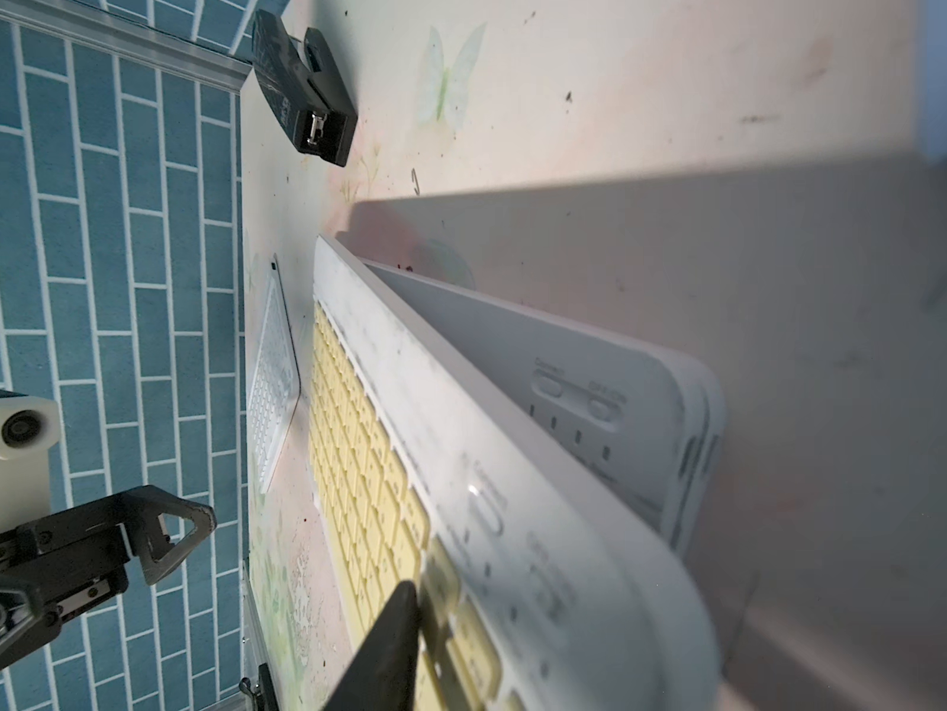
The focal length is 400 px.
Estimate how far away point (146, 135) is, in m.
0.516
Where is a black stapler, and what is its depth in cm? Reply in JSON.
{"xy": [305, 92], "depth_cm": 21.7}
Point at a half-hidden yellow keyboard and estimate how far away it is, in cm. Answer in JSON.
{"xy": [385, 549], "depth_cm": 11.3}
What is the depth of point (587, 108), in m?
0.106
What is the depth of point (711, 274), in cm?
8.3
